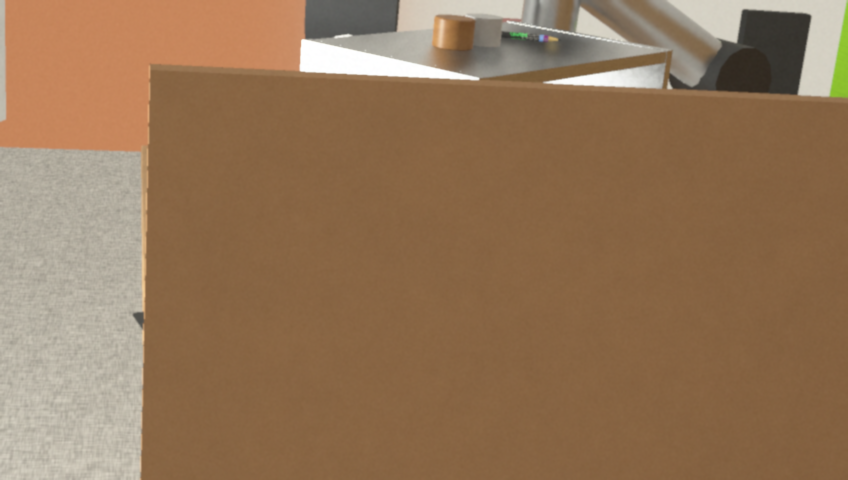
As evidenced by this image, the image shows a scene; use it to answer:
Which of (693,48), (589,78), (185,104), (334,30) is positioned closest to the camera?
(185,104)

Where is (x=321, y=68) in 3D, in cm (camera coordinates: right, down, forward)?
(-10.1, -17.0, 126.1)

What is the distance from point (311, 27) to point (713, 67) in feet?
1.964

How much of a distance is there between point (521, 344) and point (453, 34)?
0.524 meters

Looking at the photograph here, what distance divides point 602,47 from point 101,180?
167.69 inches

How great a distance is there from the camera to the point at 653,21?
1.798 meters

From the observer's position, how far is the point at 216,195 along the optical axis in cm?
76.8

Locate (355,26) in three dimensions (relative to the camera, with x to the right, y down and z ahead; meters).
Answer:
(-0.087, -0.271, 1.615)

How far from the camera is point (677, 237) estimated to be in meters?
0.842

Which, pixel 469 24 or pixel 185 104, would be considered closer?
pixel 185 104

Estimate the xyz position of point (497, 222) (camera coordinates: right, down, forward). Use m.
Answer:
(0.047, -0.011, 0.812)

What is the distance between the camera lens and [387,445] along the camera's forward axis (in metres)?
0.845

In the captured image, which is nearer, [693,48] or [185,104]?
[185,104]

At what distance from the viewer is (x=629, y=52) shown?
1388 millimetres

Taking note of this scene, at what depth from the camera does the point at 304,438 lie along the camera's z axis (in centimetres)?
83.1

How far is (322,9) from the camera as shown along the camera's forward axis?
1606 mm

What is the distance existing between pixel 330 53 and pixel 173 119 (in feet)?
1.695

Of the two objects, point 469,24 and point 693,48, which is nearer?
point 469,24

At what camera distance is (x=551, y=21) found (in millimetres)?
1762

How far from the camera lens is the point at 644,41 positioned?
5.962 feet

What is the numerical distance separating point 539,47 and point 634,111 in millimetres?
570

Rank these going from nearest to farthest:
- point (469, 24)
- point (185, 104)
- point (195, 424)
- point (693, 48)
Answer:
point (185, 104)
point (195, 424)
point (469, 24)
point (693, 48)

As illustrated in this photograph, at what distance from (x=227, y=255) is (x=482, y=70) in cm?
47.6
